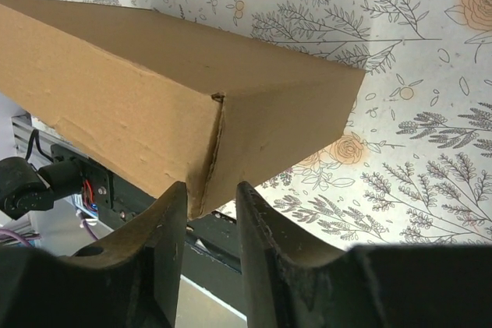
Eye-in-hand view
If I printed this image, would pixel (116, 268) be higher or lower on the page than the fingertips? lower
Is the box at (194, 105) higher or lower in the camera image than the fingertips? higher
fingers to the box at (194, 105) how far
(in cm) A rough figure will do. 4 cm
